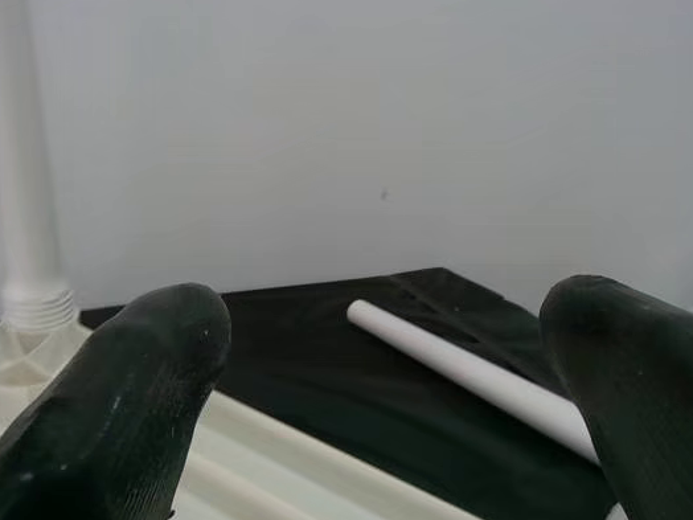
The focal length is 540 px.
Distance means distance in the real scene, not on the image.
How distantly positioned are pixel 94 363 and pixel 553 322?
76 millimetres

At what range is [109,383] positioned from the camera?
64 mm

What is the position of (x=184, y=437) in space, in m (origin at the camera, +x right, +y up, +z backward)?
(-0.024, -0.026, -0.078)

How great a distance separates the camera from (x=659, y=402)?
2.79 inches

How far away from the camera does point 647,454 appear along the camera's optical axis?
0.07m

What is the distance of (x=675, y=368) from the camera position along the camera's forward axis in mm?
69

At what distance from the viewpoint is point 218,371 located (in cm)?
9.4

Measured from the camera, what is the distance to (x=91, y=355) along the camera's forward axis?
0.07 metres

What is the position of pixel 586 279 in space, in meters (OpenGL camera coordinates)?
(0.043, -0.004, -0.095)

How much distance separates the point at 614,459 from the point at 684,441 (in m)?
0.02

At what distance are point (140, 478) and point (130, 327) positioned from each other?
2.0 cm

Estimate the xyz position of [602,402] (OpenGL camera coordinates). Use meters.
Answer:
(0.040, -0.022, -0.084)

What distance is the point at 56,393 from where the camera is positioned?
0.06 metres

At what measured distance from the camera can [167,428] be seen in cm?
7.0

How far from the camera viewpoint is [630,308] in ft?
0.27

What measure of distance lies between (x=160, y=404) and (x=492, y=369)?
41.4 centimetres

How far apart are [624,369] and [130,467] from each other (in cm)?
6.8
